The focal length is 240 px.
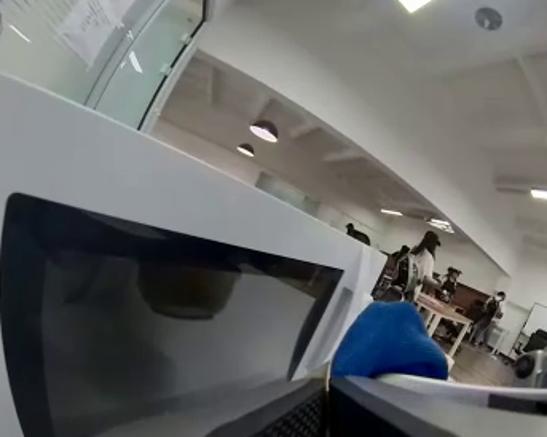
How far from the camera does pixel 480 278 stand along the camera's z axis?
12.296 feet

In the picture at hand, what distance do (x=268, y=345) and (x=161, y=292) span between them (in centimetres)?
13.4

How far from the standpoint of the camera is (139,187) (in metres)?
0.104

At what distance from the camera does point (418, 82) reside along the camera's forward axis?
2.463 m

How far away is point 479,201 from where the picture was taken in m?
3.176

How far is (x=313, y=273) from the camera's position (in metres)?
0.222

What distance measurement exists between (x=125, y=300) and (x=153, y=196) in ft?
0.185

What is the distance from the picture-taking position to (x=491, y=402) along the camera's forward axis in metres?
0.055

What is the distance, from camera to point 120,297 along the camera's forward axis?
112 millimetres

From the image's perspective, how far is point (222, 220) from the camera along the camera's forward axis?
13.9cm

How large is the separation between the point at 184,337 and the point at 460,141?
13.507 feet

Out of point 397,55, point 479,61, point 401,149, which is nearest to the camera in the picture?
point 479,61

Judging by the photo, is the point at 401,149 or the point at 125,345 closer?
the point at 125,345

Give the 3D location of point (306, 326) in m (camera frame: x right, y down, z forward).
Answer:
(0.036, 0.122, 0.253)

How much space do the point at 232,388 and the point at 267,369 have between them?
0.045 metres

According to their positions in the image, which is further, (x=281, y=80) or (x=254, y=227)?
(x=281, y=80)

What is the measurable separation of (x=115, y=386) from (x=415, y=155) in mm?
3596

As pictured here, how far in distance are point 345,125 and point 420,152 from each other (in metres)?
1.151

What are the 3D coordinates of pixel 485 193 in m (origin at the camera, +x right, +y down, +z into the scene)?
(3.499, -0.556, 3.144)

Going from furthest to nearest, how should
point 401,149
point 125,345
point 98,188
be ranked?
point 401,149 → point 125,345 → point 98,188

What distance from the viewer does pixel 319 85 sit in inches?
103.49

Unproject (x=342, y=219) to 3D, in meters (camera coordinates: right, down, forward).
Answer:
(1.215, -0.004, 4.185)

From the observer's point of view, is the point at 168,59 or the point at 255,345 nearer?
the point at 255,345
